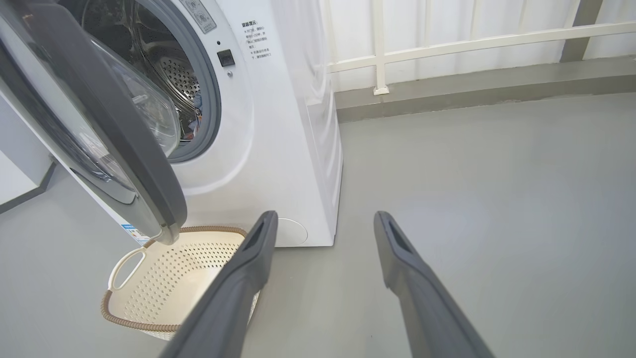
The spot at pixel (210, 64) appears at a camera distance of 359 mm.
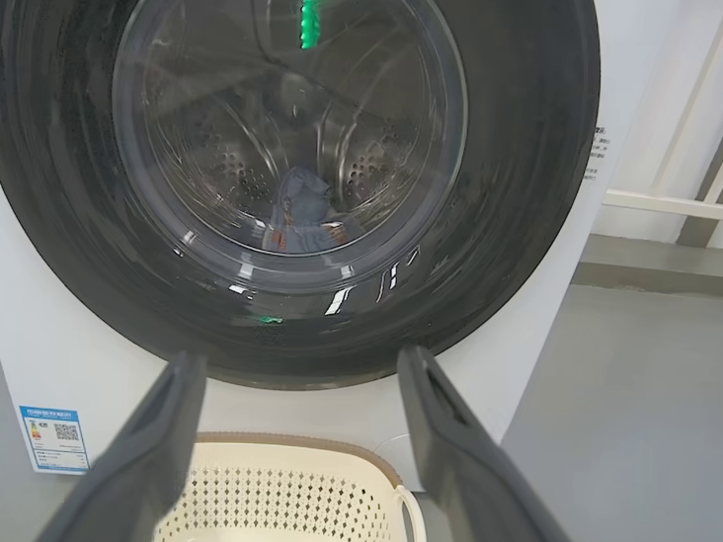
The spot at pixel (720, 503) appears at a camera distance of 705 mm.
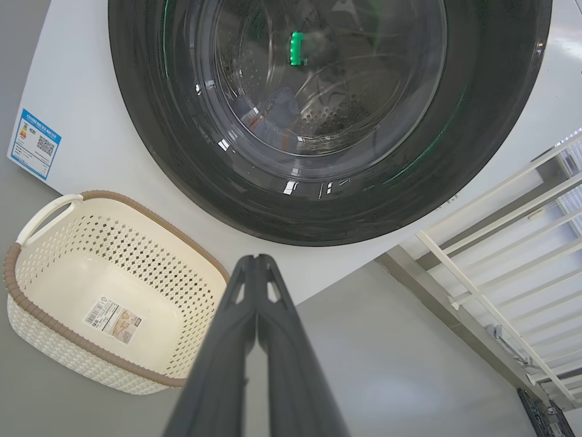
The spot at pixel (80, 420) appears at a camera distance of 344 mm.
